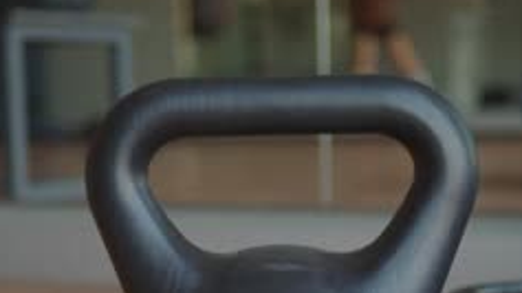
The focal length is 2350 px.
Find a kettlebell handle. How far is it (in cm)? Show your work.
Position in the image: (285, 113)
Endpoints: (87, 175), (474, 179)
Size in pixels = √((474 − 87)² + (179 − 175)²) = 387 px
Physical size ≈ 25.0 cm
Depth = focal length × physical size / size in pixels = 2350 × 25.0 / 387 = 151.8 cm
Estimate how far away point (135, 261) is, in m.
1.519
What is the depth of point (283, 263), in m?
1.518
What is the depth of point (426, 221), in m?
1.517
